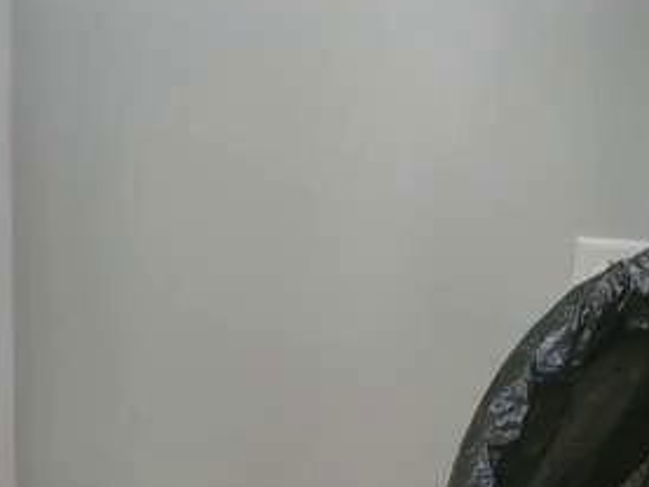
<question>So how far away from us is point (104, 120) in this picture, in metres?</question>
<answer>0.815 metres</answer>
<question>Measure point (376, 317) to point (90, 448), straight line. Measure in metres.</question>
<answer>0.293 metres</answer>
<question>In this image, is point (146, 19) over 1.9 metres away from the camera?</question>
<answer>nope</answer>
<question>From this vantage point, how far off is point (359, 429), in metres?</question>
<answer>0.894 metres</answer>
